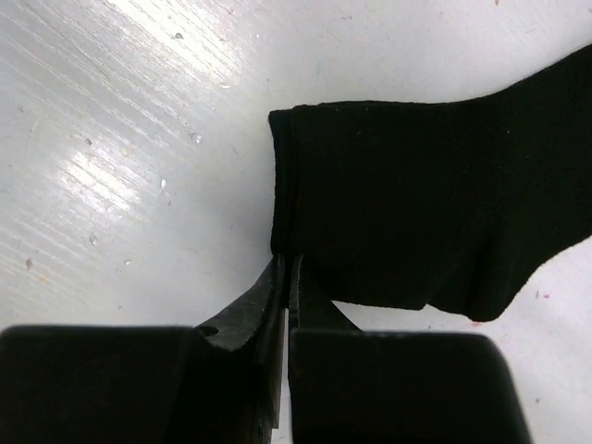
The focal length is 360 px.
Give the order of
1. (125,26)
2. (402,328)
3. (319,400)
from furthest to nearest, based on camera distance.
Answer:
1. (402,328)
2. (125,26)
3. (319,400)

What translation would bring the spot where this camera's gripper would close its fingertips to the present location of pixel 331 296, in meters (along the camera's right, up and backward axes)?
(0.018, -0.015, -0.011)

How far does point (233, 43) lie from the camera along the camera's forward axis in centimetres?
12.9

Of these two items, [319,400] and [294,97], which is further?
[294,97]

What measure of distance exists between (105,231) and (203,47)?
0.08 m

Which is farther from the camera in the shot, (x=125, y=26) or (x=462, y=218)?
(x=462, y=218)

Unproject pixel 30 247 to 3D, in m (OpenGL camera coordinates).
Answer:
(-0.100, -0.010, -0.132)

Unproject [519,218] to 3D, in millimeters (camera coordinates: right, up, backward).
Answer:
(99, 1, -166)

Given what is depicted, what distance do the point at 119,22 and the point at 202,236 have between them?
0.08 m

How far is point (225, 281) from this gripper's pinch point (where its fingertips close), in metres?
0.03

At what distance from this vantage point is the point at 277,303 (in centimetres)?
9.8

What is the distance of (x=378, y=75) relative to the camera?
14.3 cm

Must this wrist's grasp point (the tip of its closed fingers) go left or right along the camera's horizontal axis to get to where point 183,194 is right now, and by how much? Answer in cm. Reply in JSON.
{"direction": "left", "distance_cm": 4.0}

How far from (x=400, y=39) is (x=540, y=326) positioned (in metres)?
0.17

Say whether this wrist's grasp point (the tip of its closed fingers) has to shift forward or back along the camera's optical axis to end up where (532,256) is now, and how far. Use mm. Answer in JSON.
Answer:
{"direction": "forward", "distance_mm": 27}

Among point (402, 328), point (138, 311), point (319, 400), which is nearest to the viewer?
point (319, 400)

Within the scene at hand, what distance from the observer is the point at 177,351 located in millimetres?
33

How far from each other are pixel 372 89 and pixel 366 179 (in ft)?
0.12

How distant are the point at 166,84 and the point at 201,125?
0.02 metres

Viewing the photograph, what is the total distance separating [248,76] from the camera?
0.13m

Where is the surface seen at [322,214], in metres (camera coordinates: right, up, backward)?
(0.008, 0.002, -0.150)

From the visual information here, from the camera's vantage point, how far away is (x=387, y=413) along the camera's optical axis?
0.096 feet

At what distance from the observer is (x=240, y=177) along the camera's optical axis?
141 millimetres

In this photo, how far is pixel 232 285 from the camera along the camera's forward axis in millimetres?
152

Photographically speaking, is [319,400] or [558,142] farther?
[558,142]

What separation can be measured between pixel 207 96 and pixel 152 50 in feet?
0.08

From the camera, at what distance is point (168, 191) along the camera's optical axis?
0.14 meters
